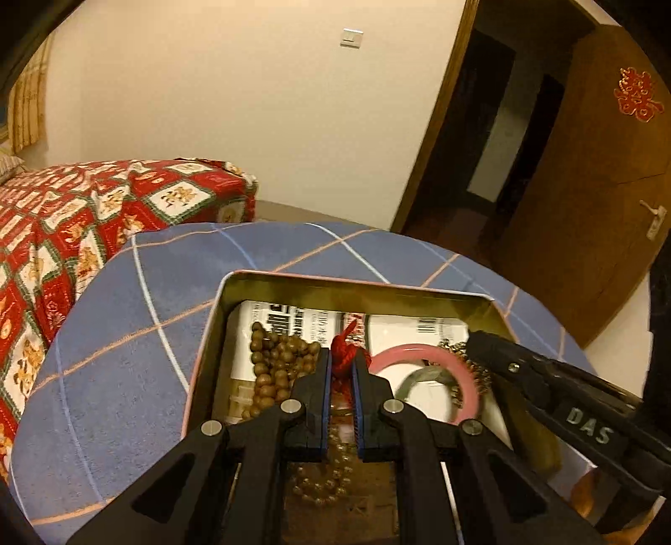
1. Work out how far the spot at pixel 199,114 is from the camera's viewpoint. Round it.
95 cm
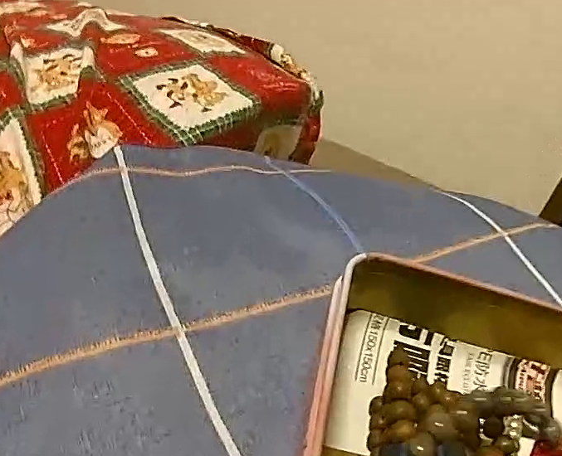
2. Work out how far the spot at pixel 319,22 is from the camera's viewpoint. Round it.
124 cm
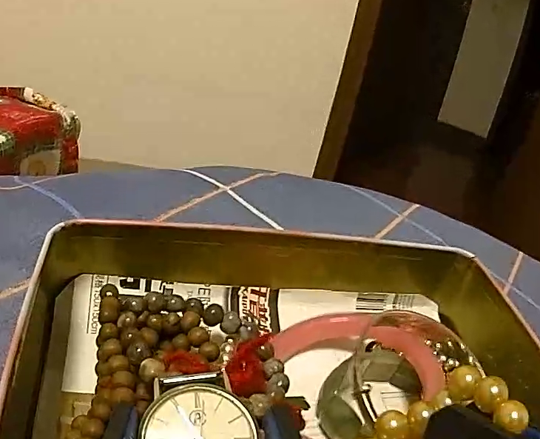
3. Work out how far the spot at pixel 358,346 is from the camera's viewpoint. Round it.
18 cm
